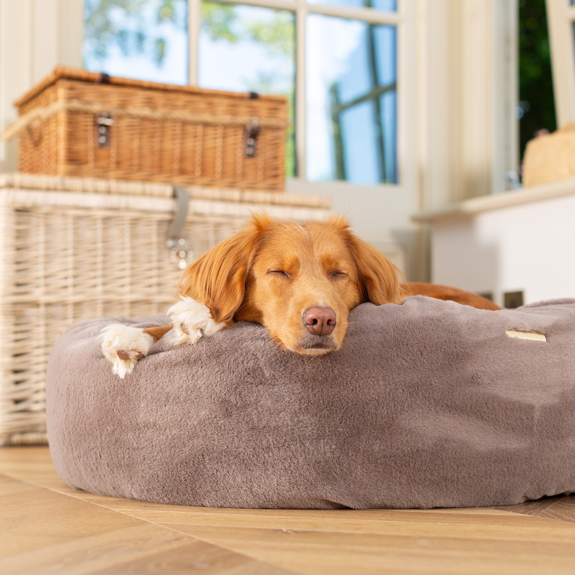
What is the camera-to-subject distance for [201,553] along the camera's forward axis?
104cm

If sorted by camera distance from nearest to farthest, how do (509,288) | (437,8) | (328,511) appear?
1. (328,511)
2. (509,288)
3. (437,8)

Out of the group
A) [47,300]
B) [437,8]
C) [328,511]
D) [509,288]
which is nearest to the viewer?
[328,511]

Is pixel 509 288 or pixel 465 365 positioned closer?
pixel 465 365

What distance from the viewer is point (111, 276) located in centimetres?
242

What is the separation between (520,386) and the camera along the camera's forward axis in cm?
147

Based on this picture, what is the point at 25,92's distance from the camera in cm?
292

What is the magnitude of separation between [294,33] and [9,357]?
2.18 metres

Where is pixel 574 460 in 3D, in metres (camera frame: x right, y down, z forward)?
(0.66, 0.40, 1.50)

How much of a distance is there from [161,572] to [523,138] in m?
7.88

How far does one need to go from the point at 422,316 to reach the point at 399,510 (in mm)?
424

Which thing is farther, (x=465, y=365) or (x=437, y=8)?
(x=437, y=8)

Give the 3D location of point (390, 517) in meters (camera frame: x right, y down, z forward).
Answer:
(0.21, 0.46, 1.32)

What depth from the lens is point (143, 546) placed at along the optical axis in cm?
109

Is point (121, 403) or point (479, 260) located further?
point (479, 260)

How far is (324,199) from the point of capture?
9.09 feet

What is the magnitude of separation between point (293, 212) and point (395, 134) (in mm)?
1279

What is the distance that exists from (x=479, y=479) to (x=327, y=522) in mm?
385

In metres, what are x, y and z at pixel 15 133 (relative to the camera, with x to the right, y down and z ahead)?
(-1.13, -0.64, 2.72)

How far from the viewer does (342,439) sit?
4.50 ft

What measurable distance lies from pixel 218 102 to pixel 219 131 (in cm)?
12

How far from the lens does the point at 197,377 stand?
4.63 feet

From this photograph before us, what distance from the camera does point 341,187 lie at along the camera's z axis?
11.3ft
